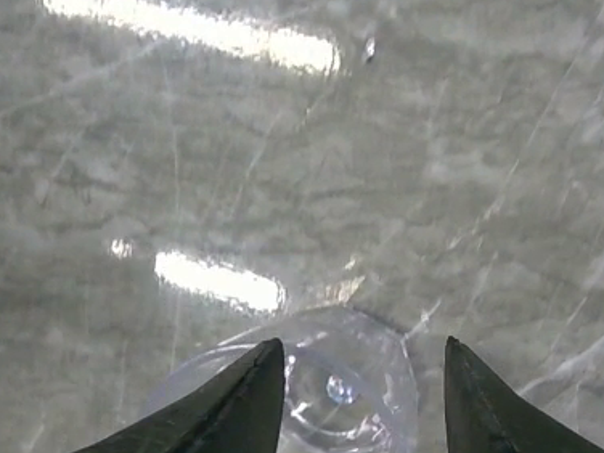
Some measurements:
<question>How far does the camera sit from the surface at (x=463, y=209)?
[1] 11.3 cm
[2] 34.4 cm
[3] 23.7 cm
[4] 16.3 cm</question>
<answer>3</answer>
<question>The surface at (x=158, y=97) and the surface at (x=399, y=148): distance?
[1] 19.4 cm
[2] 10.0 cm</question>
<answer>2</answer>
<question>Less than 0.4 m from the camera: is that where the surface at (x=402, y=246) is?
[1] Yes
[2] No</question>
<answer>1</answer>
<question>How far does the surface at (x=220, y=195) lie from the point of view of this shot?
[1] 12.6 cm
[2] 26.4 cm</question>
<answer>2</answer>
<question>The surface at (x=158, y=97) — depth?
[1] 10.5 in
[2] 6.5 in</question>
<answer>1</answer>
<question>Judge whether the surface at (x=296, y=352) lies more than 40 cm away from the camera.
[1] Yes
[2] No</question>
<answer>2</answer>
